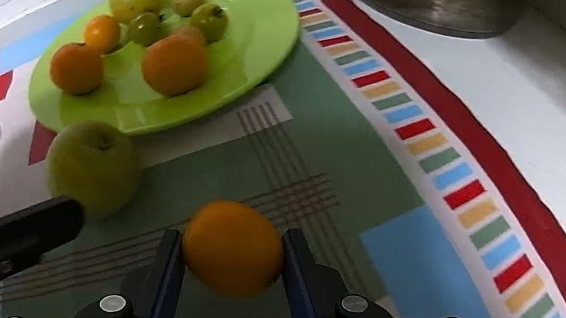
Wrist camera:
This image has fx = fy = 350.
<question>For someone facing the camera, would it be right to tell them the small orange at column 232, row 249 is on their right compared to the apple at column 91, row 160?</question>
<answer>No</answer>
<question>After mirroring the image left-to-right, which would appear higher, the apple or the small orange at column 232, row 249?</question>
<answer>The apple</answer>
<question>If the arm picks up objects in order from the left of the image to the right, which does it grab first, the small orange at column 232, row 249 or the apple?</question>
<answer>The apple</answer>
